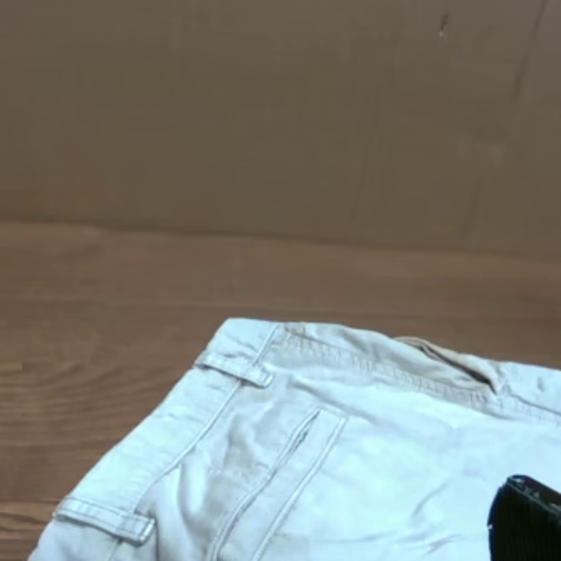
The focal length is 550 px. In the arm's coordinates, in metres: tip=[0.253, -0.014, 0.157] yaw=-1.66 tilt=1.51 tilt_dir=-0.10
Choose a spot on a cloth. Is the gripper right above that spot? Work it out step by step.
Cloth: pixel (294, 487)
Going straight down, the gripper lands: below the picture
Gap right in the picture ≈ 0.050 m
Gap up in the picture ≈ 0.138 m
Picture right, in the arm's axes = (cos(yaw), sin(yaw)) = (cos(-1.66), sin(-1.66)) = (-0.089, -0.996)
Picture up, in the arm's axes = (-sin(yaw), cos(yaw)) = (0.996, -0.089)
Move = gap right × picture right + gap up × picture up = 0.050 × (-0.089, -0.996) + 0.138 × (0.996, -0.089) = (0.133, -0.062) m
Goal = tip + move = (0.253, -0.014) + (0.133, -0.062) = (0.386, -0.076) m
Length of the move = √(0.133² + (-0.062)²) = 0.147 m
Lined up (within 0.02 m)? 0.147 ≥ 0.02, so no
